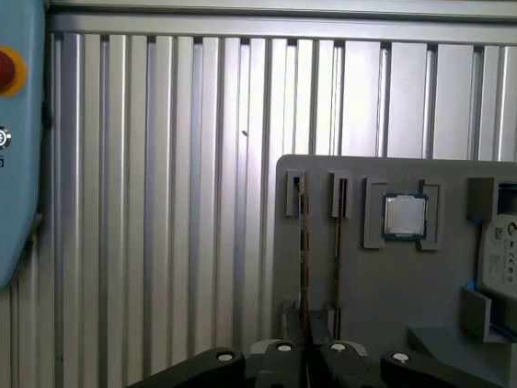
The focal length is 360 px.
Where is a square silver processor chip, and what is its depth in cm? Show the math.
Location: (403, 209)
Opposite edges: (404, 237), (405, 195)
Apparent size = sqrt((405 - 404)**2 + (237 - 195)**2) = 42 px
True size ~ 3.4 cm
Distance from the camera = focal length * true size / apparent size = 360 * 3.4 / 42 = 29.1 cm
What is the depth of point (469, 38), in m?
0.303
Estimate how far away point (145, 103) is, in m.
0.308
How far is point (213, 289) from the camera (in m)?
0.316
